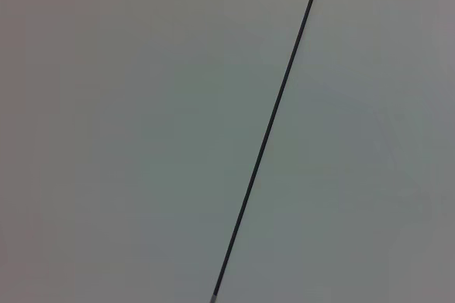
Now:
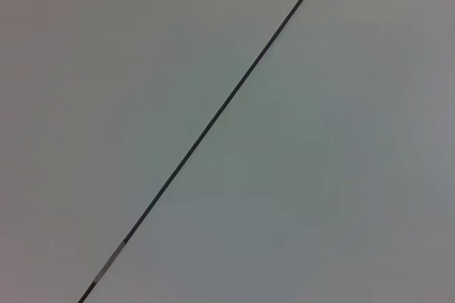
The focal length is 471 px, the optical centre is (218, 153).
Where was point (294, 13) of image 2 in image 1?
[310, 11]
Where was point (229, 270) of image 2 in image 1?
[328, 293]
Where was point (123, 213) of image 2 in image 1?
[205, 266]
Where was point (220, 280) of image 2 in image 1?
out of view
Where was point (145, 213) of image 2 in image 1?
[226, 259]
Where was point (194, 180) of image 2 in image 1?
[264, 211]
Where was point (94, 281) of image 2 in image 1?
out of view
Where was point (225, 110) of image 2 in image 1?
[272, 131]
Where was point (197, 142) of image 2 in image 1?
[254, 173]
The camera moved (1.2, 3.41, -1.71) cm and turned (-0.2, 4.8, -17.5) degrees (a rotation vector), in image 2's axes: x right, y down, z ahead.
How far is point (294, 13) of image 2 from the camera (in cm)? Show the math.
In image 1: (310, 11)
Lens distortion: small
With the camera's turn undone = (310, 11) rotated by (0.2, -4.8, 17.5) degrees = (308, 39)
Parallax in y = 39 − 13 = 26 px
Pixels from centre = 39 − 153 = -114 px
Depth = (focal length × move down − pixels from centre × move ahead) / parallax = (471 × 3.41 − (-114) × (-1.71)) / 26 = (1606.11 − 194.94) / 26 = 1411.17 / 26 = 54.3 cm
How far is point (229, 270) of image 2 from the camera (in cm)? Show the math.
In image 1: (328, 293)
Lens distortion: small
With the camera's turn undone = (328, 293) rotated by (0.2, -4.8, 17.5) degrees = (242, 310)
Parallax in y = 310 − 270 = 40 px
Pixels from centre = 310 − 153 = 157 px
Depth = (focal length × move down − pixels from centre × move ahead) / parallax = (471 × 3.41 − 157 × (-1.71)) / 40 = (1606.11 − (-268.47)) / 40 = 1874.58 / 40 = 46.9 cm
